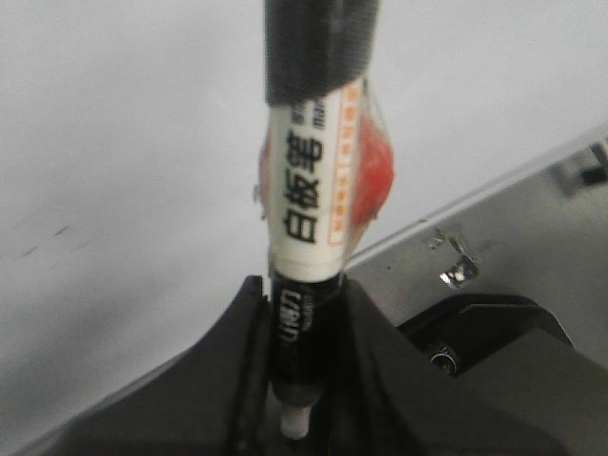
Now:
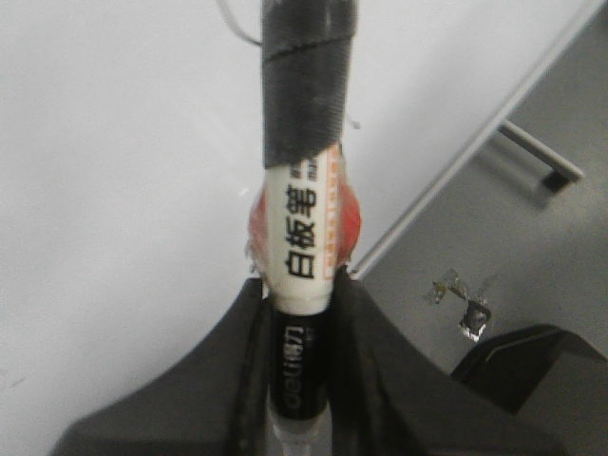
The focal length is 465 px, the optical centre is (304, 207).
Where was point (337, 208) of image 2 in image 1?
moved
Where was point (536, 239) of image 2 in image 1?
[549, 221]
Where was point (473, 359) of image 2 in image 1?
[447, 308]
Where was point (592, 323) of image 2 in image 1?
[566, 313]
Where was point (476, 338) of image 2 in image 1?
[457, 289]
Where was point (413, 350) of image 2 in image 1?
on the gripper
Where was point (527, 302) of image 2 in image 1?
[516, 275]
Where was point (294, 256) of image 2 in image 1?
moved
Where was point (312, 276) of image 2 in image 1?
moved
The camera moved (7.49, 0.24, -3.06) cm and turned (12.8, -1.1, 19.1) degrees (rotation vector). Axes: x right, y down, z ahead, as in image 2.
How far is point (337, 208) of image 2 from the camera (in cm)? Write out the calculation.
In image 1: it moved, so can't triangulate
Estimated depth: about 9.9 cm
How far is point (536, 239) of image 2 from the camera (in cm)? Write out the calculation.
In image 1: (549, 221)
Lens distortion: small
Corrected for the turn = (549, 221) rotated by (-12.8, 1.1, -19.1) degrees = (572, 240)
Parallax in x = 572 - 536 = 36 px
Pixels from centre = 572 - 304 = 268 px
Depth = (focal length * move right - pixels from centre * move ahead) / parallax = (465 * 7.49 - 268 * (-3.06)) / 36 = (3482.85 - (-820.08)) / 36 = 4302.93 / 36 = 119.5 cm
